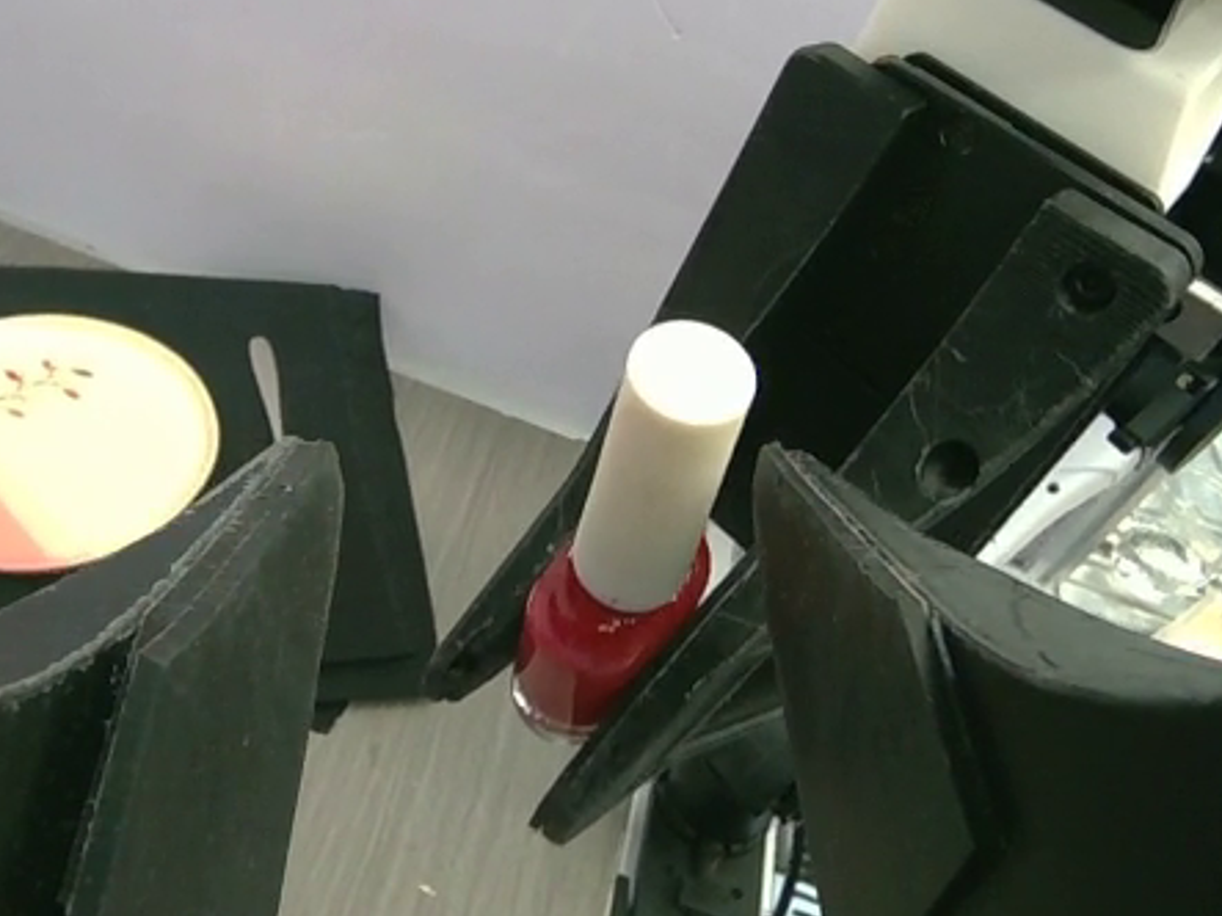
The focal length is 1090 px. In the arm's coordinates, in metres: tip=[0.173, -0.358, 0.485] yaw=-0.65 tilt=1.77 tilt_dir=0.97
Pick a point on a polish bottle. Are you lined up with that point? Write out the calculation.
Polish bottle: pixel (605, 641)
Going straight down, the gripper lands at: (488, 627)
Offset right in the image ≈ 0.014 m
Offset up in the image ≈ -0.012 m
Image right, in the arm's axes = (cos(yaw), sin(yaw)) = (cos(-0.65), sin(-0.65)) = (0.796, -0.605)
Image up, in the arm's axes = (-sin(yaw), cos(yaw)) = (0.605, 0.796)
Move = offset right × image right + offset up × image up = 0.014 × (0.796, -0.605) + (-0.012) × (0.605, 0.796) = (0.004, -0.018) m
New position = tip + move = (0.173, -0.358) + (0.004, -0.018) = (0.177, -0.376) m
Length of the move = √(0.004² + (-0.018)²) = 0.018 m
Lined up (within 0.02 m)? 0.018 < 0.02, so yes
